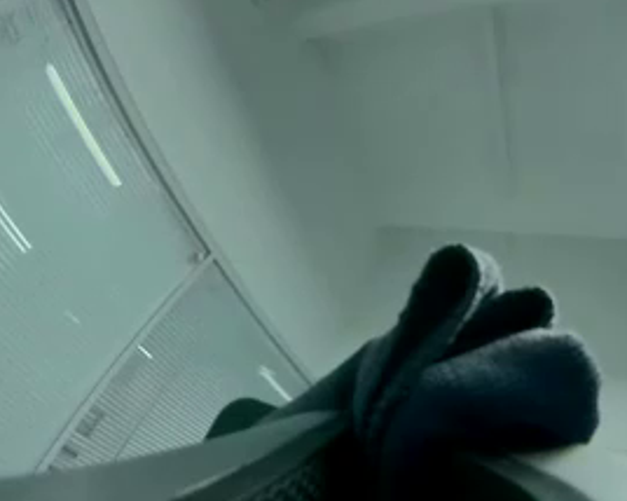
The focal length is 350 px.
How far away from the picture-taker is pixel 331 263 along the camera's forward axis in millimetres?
2362

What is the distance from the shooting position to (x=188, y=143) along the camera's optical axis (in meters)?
1.486

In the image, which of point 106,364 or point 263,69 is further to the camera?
point 263,69

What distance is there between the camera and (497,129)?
1.824 metres

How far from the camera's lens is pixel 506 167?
1958 mm

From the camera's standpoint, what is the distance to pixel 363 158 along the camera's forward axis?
246.7 centimetres

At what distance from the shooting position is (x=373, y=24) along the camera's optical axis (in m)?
1.716

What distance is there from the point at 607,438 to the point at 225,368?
6.577 ft

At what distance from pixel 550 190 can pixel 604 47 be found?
0.933 meters

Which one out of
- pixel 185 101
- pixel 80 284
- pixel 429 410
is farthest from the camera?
pixel 185 101

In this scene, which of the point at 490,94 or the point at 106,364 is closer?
the point at 106,364

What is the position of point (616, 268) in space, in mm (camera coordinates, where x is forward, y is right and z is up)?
(1773, 1943, -127)

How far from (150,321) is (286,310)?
81.7cm

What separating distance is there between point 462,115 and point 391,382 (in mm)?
2154

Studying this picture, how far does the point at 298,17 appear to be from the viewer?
6.122 feet

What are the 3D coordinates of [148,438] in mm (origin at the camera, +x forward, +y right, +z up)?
(1406, -729, -796)

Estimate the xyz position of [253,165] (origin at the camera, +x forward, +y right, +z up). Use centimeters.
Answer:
(178.3, -30.8, 42.9)

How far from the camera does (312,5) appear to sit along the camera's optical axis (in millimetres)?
1835

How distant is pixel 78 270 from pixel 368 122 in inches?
72.28

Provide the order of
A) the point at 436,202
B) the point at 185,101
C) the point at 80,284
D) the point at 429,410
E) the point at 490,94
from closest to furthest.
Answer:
the point at 429,410
the point at 80,284
the point at 185,101
the point at 490,94
the point at 436,202

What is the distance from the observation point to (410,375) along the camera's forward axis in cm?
8.5

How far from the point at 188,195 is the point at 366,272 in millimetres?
1610
